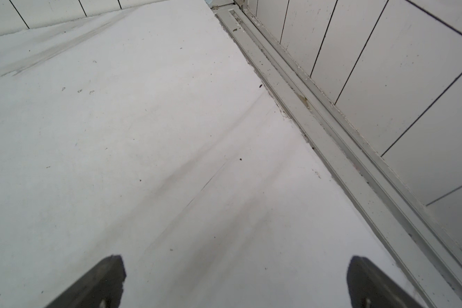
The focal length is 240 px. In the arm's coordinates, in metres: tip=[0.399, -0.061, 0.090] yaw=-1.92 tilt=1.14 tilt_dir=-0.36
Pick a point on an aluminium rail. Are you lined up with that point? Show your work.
Aluminium rail: at (327, 129)
Spot straight below the gripper: (234, 296)
Offset right in the picture: about 0.103 m
Offset up in the picture: about 0.152 m
Picture right, in the arm's axes = (cos(yaw), sin(yaw)) = (cos(-1.92), sin(-1.92)) = (-0.342, -0.940)
Picture up, in the arm's axes = (-sin(yaw), cos(yaw)) = (0.940, -0.342)
Move = offset right * picture right + offset up * picture up = 0.103 * (-0.342, -0.940) + 0.152 * (0.940, -0.342) = (0.108, -0.149) m
Goal = tip + move = (0.399, -0.061) + (0.108, -0.149) = (0.507, -0.210) m
Distance to move = sqrt(0.108^2 + (-0.149)^2) = 0.184 m
Lined up (within 0.02 m)? 0.184 >= 0.02, so no
